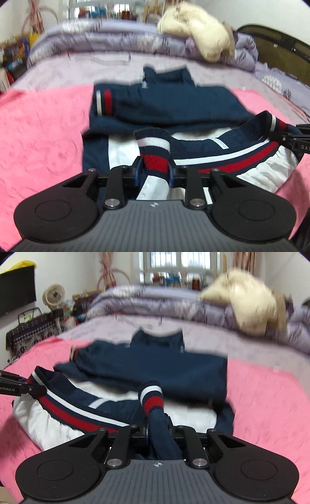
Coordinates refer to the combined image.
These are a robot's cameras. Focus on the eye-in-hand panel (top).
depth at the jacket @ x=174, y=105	303 mm
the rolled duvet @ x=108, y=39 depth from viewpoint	712 mm
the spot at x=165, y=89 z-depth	356 mm
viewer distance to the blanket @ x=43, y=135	226 mm
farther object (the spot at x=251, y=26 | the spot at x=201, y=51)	The spot at x=251, y=26
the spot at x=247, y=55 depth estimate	884 mm
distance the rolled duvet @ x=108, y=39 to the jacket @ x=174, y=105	699 mm
